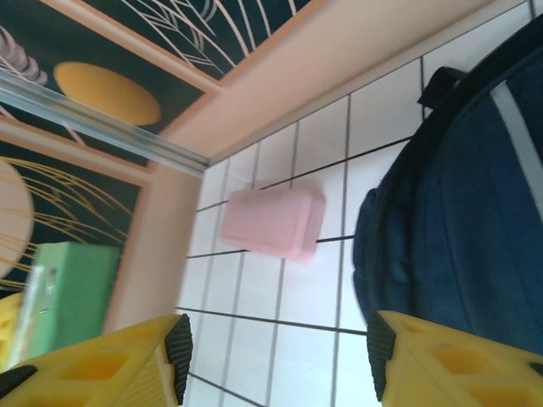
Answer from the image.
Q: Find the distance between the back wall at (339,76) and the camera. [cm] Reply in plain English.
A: Estimated at 46.1 centimeters.
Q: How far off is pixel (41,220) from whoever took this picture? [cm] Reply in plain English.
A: About 59.3 centimeters from the camera.
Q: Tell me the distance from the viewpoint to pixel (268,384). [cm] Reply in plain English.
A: It's about 40.6 centimeters away.
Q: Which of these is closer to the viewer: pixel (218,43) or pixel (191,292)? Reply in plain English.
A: pixel (218,43)
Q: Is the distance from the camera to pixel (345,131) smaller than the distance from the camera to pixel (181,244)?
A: Yes
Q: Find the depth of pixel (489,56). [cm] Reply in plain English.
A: I'd say 24.3 centimeters.
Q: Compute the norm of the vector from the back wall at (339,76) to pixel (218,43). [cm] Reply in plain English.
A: Roughly 17.1 centimeters.
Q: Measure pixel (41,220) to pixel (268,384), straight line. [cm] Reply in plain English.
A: Around 48.7 centimeters, point to point.
